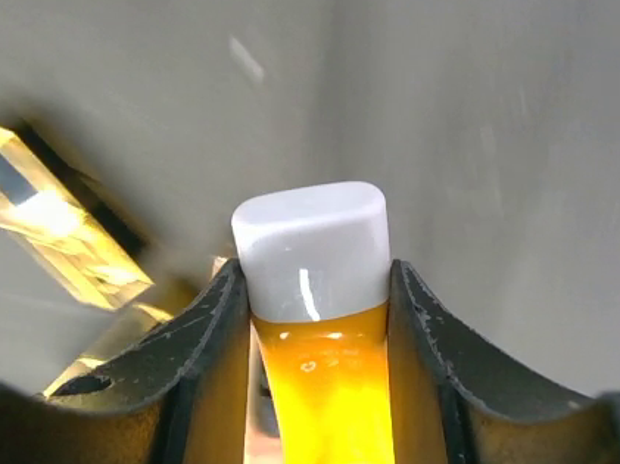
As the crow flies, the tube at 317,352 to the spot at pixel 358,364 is 1.0 cm.
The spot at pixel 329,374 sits 14.0 cm from the camera.
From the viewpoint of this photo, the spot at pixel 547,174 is 20.8 cm away.
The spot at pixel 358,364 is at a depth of 13.9 cm.
